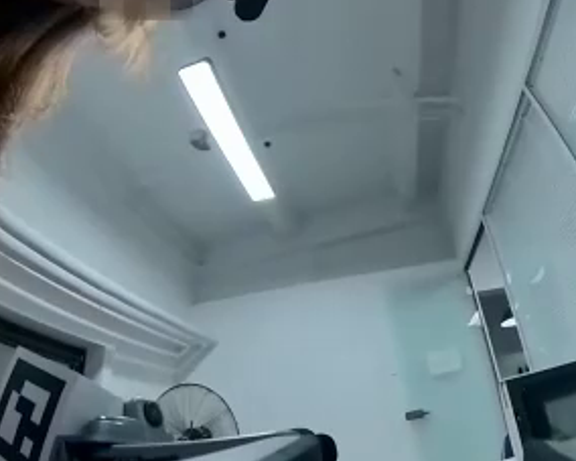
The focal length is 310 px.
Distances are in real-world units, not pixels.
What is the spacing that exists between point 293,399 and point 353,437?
0.67m

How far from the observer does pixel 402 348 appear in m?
2.50

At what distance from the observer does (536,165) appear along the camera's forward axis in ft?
3.85

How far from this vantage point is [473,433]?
1.83m

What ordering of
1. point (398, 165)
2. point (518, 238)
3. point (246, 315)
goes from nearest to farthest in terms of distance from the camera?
point (518, 238), point (398, 165), point (246, 315)

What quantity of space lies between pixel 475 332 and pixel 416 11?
2664mm

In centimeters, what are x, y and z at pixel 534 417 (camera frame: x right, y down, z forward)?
(40.2, 32.0, 34.2)

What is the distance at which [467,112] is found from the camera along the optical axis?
2.01 m

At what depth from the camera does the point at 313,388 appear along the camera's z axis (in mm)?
2618

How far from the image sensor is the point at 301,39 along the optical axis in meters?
2.15

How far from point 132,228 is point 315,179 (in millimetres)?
1868

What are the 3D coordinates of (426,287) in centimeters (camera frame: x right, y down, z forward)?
(132.3, 53.6, 273.1)

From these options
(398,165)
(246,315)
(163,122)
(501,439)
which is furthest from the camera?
(246,315)

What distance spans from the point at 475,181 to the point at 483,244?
58.6 cm

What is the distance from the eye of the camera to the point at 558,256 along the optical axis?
3.357 feet

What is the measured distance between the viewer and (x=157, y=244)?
3.47 meters

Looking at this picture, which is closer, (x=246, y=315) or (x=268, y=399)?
(x=268, y=399)

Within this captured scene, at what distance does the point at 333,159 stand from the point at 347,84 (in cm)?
81.6

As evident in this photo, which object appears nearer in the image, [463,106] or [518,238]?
[518,238]

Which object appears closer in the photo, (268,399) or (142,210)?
(268,399)

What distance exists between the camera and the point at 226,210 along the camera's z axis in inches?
142.11

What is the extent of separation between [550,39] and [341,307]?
8.790 feet

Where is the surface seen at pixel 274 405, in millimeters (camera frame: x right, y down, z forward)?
(-214, 1592, 2677)
